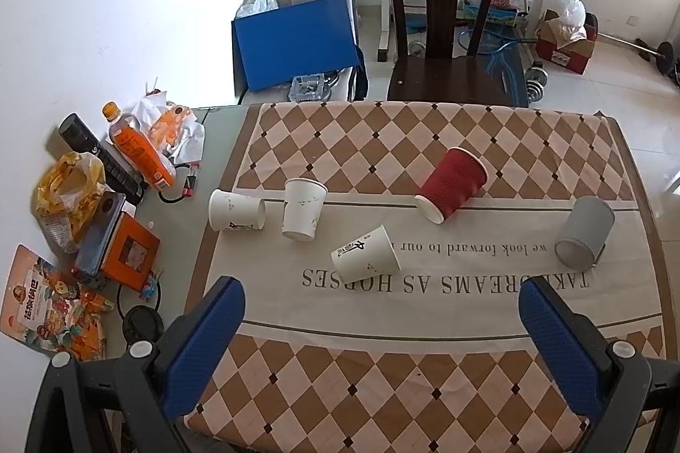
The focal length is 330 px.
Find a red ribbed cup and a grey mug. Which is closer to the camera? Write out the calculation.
Red ribbed cup: at (451, 183), depth ≈ 52.3 cm
Grey mug: at (585, 232), depth ≈ 45.1 cm
Compare the depths: 45.1 < 52.3
Answer: grey mug
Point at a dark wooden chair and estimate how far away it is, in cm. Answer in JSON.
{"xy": [445, 30], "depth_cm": 123.3}
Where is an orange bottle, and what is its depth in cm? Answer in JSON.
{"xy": [138, 146], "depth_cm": 50.4}
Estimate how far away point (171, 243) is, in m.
0.550
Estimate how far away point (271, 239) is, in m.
0.552
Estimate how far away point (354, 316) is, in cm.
47.8
